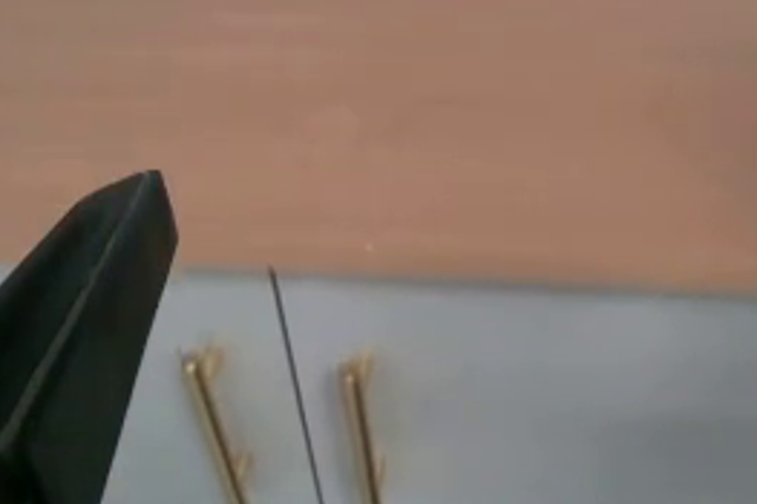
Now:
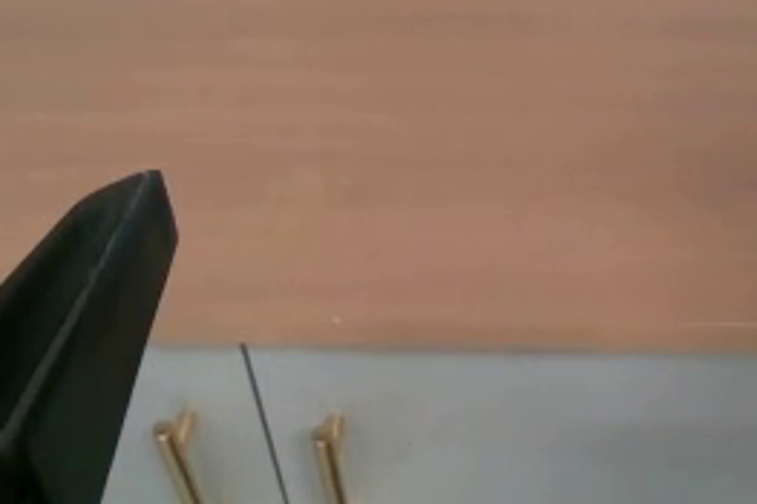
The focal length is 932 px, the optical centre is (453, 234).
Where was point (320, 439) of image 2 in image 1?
[349, 373]
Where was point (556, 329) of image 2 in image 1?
[592, 265]
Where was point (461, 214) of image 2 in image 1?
[497, 153]
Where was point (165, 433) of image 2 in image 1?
[192, 363]
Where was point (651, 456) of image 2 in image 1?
[682, 409]
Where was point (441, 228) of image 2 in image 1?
[476, 166]
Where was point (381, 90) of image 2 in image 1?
[418, 35]
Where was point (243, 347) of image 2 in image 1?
[272, 273]
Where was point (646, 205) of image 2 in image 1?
[685, 150]
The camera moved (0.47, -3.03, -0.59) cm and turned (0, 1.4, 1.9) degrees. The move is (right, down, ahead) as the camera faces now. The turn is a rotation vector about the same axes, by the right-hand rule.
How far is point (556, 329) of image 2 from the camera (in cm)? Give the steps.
In image 1: (592, 265)
Lens distortion: small
Without the rotation = (592, 265) rotated by (0, -1.4, -1.9) degrees = (570, 261)
Disparity in y = 261 - 329 = -68 px
Pixels from centre = 261 - 234 = 27 px
Depth = (focal length * move down - pixels from centre * move ahead) / disparity = (932 * (-3.03) - 27 * (-0.59)) / (-68) = (-2823.96 - (-15.93)) / (-68) = -2808.03 / (-68) = 41.3 cm
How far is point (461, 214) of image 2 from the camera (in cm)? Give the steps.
In image 1: (497, 153)
Lens distortion: small
Without the rotation = (497, 153) rotated by (0, -1.4, -1.9) degrees = (471, 152)
Disparity in y = 152 - 214 = -62 px
Pixels from centre = 152 - 234 = -82 px
Depth = (focal length * move down - pixels from centre * move ahead) / disparity = (932 * (-3.03) - (-82) * (-0.59)) / (-62) = (-2823.96 - 48.38) / (-62) = -2872.34 / (-62) = 46.3 cm
